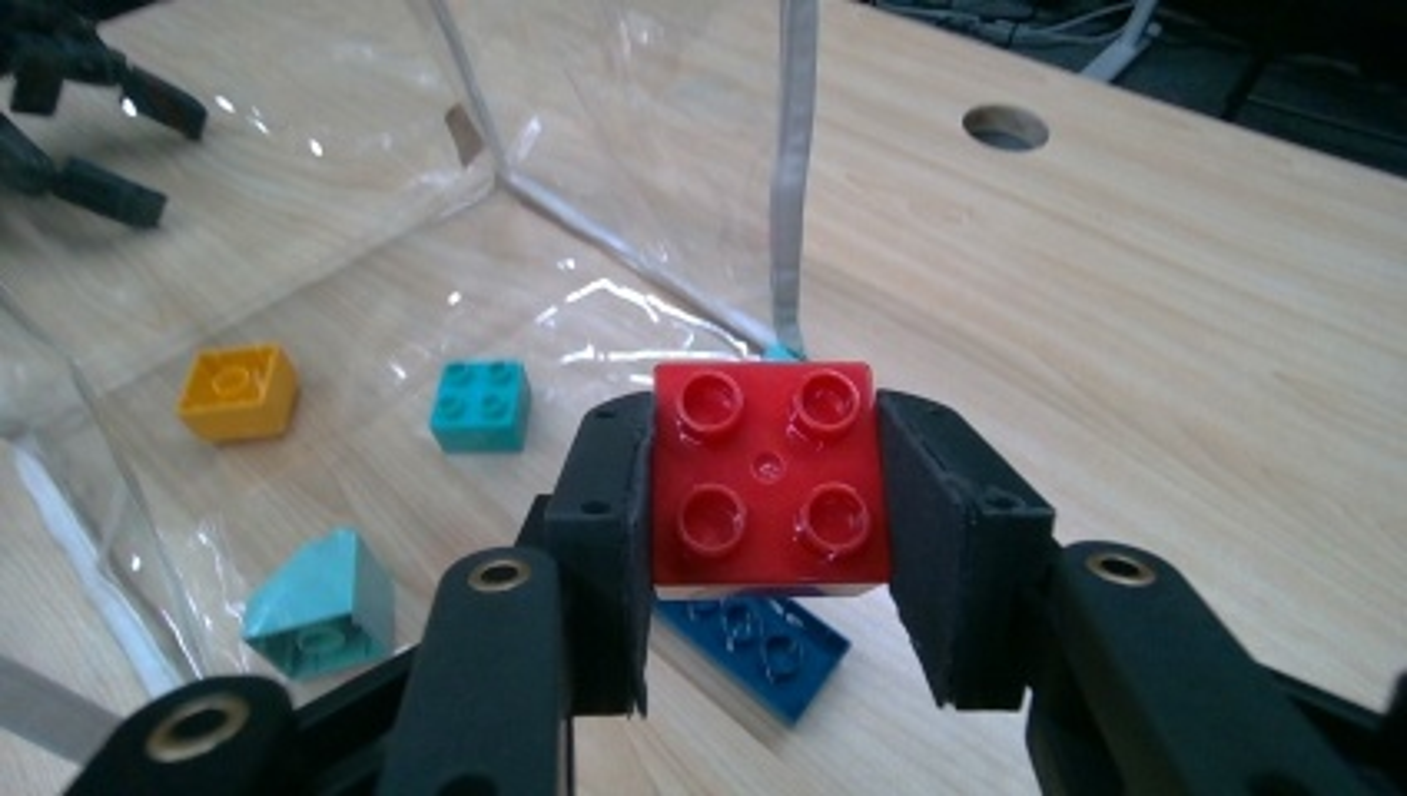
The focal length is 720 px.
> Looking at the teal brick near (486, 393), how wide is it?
around 3.4 cm
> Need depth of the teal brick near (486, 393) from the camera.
around 27.6 cm
